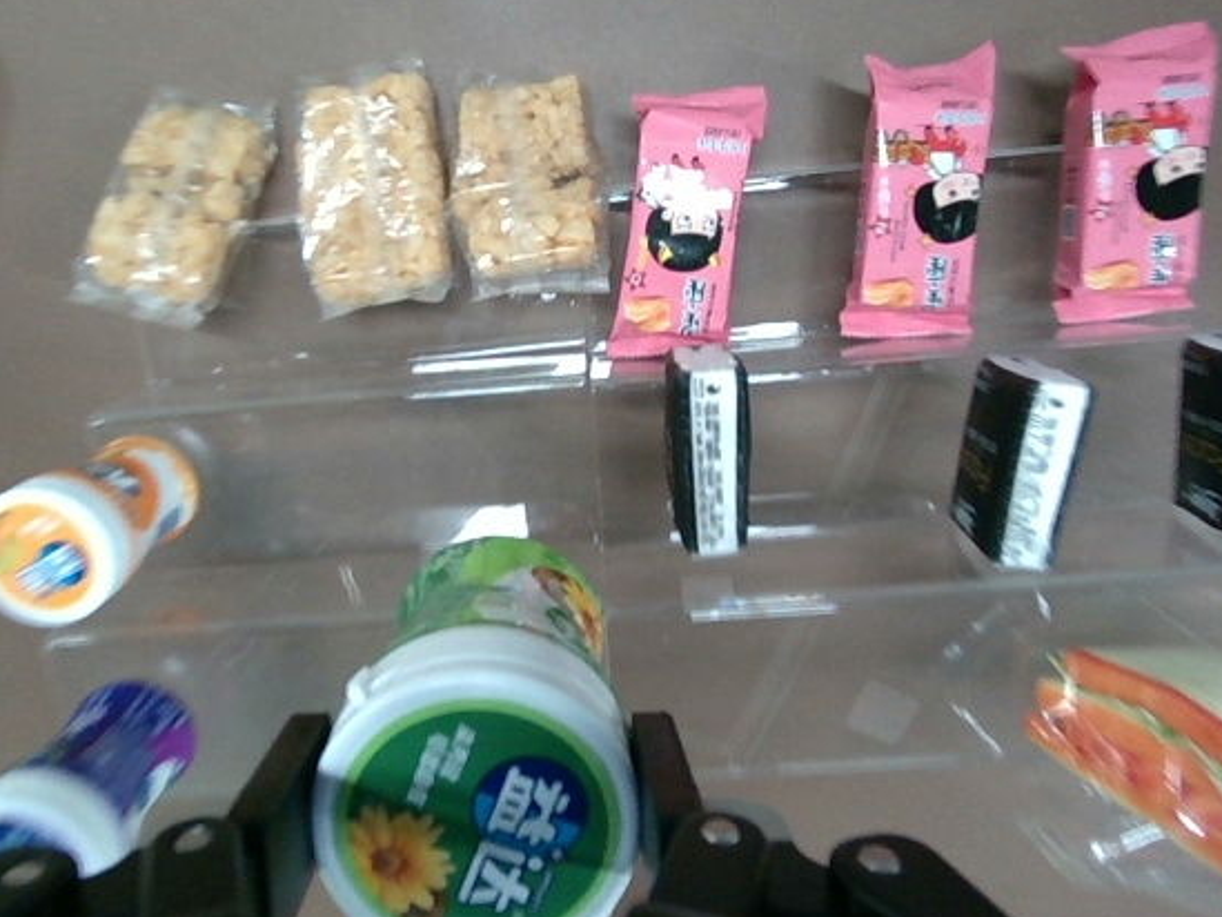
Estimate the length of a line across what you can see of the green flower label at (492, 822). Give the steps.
Physical size ≈ 4.3 cm
Endpoints: (342, 846), (615, 804)
Apparent size = √((615 - 342)² + (846 - 804)²) = 276 px
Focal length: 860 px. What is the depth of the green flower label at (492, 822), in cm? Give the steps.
Distance from the camera = focal length × physical size / apparent size = 860 × 4.3 / 276 = 13.4 cm
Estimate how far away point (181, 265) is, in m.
0.40
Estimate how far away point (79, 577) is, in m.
0.32
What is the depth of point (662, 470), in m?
0.47
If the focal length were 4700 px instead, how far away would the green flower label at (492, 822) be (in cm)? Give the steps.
Distance from the camera = focal length × physical size / apparent size = 4700 × 4.3 / 276 = 73.2 cm
